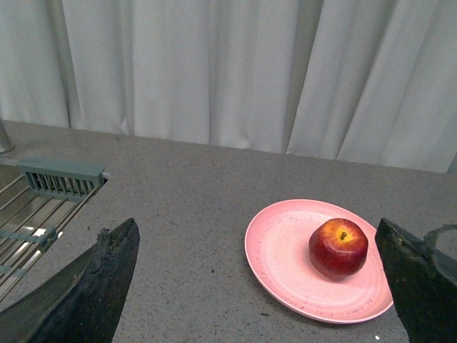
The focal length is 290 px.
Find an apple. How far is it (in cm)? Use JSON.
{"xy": [338, 243], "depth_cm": 38.0}
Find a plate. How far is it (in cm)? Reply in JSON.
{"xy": [278, 232], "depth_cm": 48.5}
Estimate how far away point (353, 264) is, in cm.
37.2
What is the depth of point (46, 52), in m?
0.68
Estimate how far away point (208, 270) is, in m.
0.42
